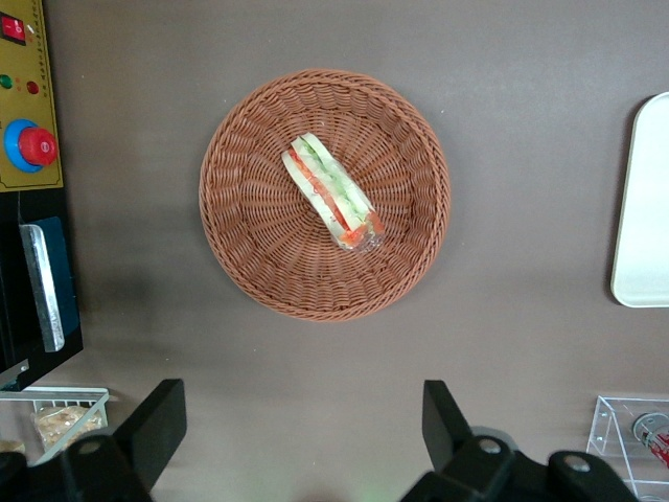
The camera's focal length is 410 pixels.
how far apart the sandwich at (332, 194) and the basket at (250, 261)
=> 16.2 cm
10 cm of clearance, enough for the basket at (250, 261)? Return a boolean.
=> false
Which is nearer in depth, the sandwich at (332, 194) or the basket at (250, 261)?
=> the sandwich
